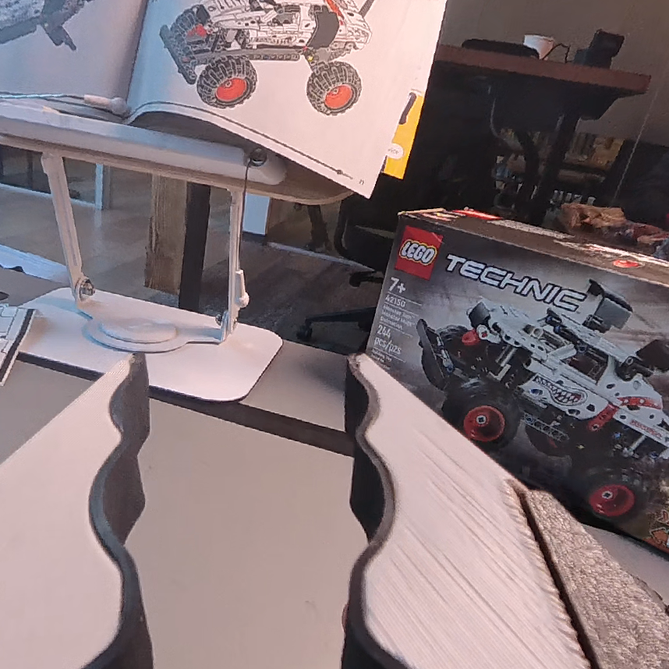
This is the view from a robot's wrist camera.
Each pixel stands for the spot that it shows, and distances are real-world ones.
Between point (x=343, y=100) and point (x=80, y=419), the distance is 13.9 in.
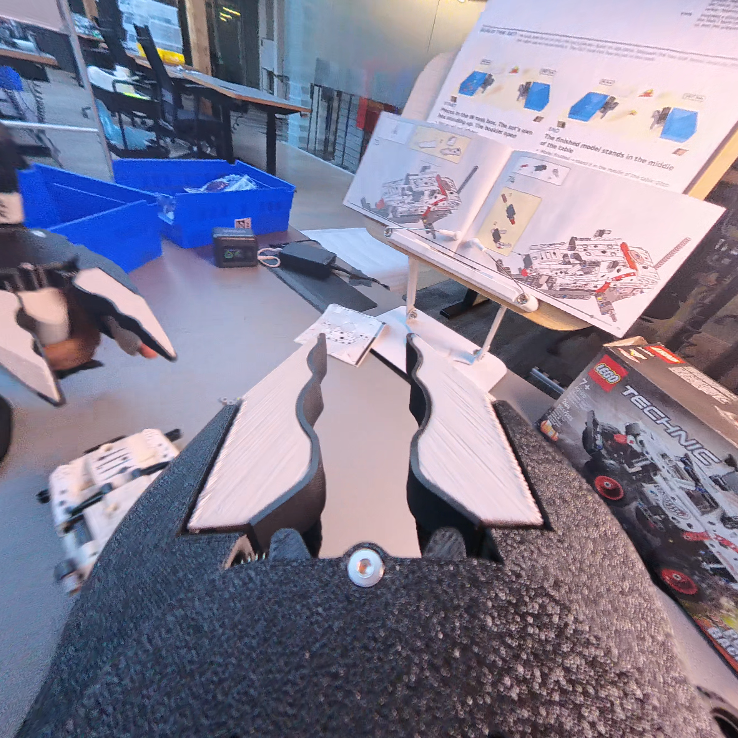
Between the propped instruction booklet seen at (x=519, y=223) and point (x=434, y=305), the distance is 71.3 in.
